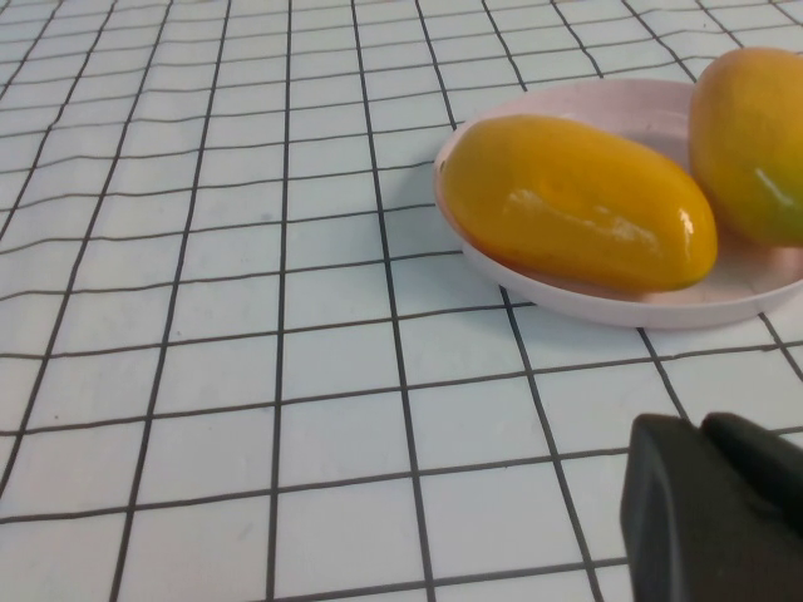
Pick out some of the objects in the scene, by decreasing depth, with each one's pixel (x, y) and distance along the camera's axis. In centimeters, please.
- pink plate: [744, 281]; 31.2 cm
- yellow mango: [745, 131]; 30.2 cm
- yellow mango: [563, 198]; 29.0 cm

